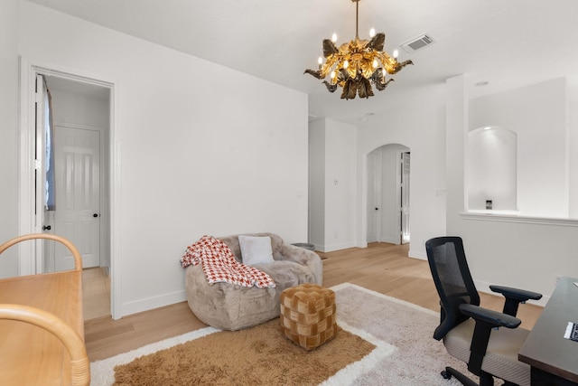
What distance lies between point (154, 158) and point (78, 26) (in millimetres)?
1352

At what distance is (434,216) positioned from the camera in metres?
4.97

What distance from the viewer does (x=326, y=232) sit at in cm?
562

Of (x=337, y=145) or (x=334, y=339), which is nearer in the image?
(x=334, y=339)

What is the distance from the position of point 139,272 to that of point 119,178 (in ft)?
3.31

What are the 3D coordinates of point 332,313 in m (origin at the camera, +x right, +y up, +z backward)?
(0.37, -1.01, -2.25)

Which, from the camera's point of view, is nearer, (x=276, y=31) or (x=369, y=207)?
(x=276, y=31)

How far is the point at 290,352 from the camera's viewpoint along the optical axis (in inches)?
82.7

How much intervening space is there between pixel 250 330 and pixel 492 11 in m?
3.54

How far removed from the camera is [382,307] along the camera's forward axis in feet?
9.57

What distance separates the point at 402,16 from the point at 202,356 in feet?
10.9

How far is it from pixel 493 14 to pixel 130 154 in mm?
3677

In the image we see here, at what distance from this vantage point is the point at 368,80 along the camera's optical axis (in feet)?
7.54

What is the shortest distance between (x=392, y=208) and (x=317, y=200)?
2.20m

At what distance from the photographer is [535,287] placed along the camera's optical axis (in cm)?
316

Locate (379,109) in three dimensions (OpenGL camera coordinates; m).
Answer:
(1.75, 1.60, -5.16)

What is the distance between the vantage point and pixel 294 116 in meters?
4.23

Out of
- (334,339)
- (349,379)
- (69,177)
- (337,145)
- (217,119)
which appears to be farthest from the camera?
(337,145)

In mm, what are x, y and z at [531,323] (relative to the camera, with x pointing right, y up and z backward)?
(2362, -1267, -2607)

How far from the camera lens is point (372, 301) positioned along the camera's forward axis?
121 inches

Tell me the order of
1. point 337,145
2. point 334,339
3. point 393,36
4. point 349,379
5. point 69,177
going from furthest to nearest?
point 337,145 > point 69,177 > point 393,36 > point 334,339 > point 349,379

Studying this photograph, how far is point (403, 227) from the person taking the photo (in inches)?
265
